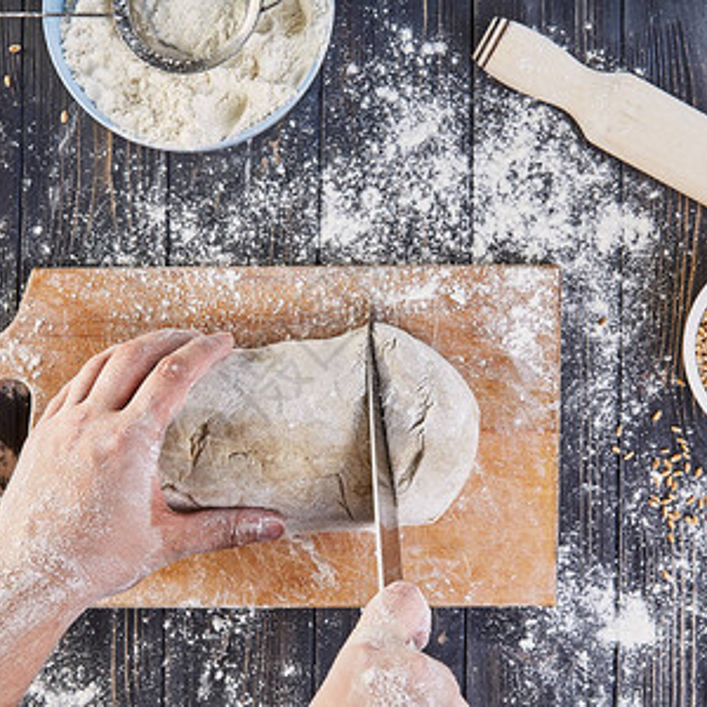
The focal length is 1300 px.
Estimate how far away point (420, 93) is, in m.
0.905
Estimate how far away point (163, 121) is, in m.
0.873
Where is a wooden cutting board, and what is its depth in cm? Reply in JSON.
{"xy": [302, 309], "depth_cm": 88.3}
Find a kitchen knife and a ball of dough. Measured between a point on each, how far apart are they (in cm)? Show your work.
Kitchen knife: at (382, 477), depth: about 79.0 cm
Ball of dough: at (324, 432), depth: about 81.2 cm
Difference in the image plane: about 4.4 cm
Depth difference = 81.2 - 79.0 = 2.2 cm
Total distance = sqrt(difference in the image plane^2 + depth difference^2) = sqrt(4.4^2 + 2.2^2) = 4.9 cm
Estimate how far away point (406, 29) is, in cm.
90.5
